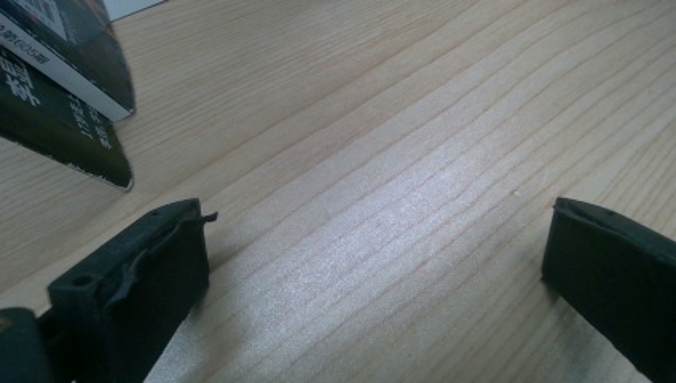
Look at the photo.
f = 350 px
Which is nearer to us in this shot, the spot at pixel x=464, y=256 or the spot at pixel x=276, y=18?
spot at pixel x=464, y=256

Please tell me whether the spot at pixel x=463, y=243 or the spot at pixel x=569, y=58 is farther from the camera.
spot at pixel x=569, y=58

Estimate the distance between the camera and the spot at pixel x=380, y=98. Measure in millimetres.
125

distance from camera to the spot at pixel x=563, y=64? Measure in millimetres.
133

